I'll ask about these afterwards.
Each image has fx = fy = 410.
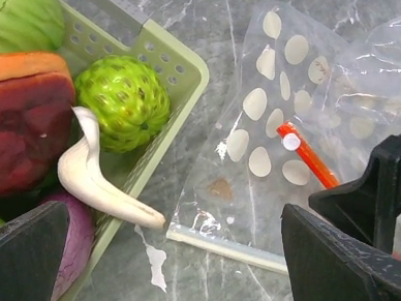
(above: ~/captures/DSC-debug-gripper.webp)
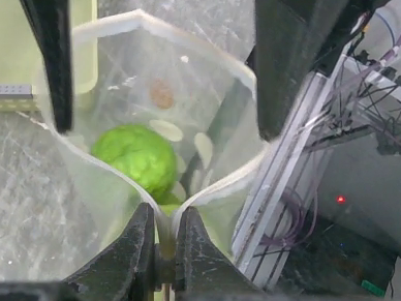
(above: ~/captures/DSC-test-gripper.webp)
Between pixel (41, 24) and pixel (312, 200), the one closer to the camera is pixel (41, 24).
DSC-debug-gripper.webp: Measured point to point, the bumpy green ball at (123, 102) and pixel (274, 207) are 19 centimetres apart.
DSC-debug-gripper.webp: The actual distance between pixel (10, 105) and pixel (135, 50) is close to 12 centimetres.
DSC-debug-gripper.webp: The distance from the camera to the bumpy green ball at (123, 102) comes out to 28 centimetres.
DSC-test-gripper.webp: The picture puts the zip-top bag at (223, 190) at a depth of 15 centimetres.
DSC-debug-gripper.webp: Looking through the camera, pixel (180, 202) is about 36 centimetres away.
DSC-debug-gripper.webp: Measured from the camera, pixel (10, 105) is 23 centimetres away.
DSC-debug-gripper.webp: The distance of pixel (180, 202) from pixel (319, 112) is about 20 centimetres.
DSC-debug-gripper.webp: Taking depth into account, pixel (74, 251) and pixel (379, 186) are 18 centimetres apart.
